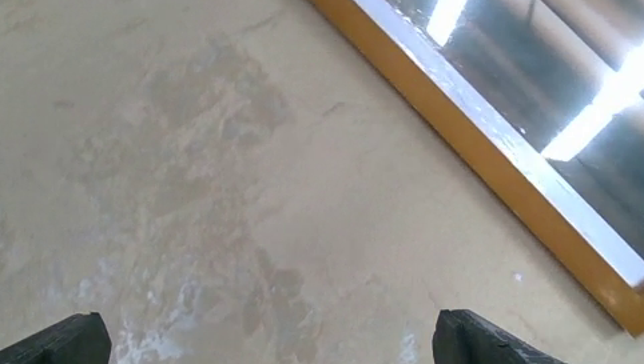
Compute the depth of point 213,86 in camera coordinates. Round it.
38 centimetres
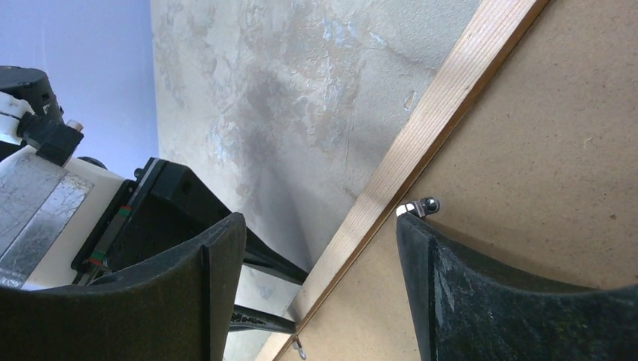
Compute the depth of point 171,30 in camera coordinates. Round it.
37 centimetres
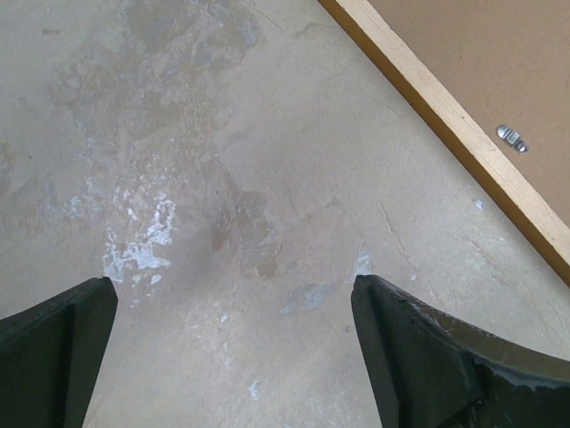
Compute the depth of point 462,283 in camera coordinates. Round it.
28 centimetres
